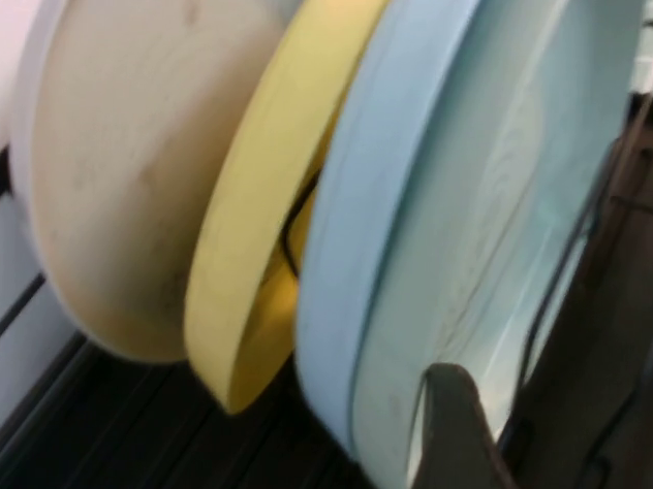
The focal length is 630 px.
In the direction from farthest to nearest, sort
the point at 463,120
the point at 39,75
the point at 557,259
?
the point at 557,259, the point at 39,75, the point at 463,120

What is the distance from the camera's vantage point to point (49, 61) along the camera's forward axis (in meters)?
0.15

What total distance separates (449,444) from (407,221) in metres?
0.04

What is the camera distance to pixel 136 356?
0.21 metres

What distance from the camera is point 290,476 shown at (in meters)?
0.25

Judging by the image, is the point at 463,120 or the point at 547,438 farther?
the point at 547,438

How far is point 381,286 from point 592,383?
0.19 m

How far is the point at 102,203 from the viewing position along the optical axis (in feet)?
0.61

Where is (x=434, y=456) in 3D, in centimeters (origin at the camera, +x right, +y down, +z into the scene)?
(1.4, 2.7, 8.1)

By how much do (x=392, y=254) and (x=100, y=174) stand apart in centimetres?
10.2

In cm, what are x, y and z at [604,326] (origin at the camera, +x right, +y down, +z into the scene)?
(12.4, 3.7, 28.1)

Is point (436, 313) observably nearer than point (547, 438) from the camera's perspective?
Yes

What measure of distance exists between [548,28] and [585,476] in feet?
0.65

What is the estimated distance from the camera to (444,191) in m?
0.11

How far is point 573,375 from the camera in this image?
27.0cm

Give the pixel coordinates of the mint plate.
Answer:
(492, 205)

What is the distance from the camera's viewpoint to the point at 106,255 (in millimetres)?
193

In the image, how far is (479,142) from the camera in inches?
4.35
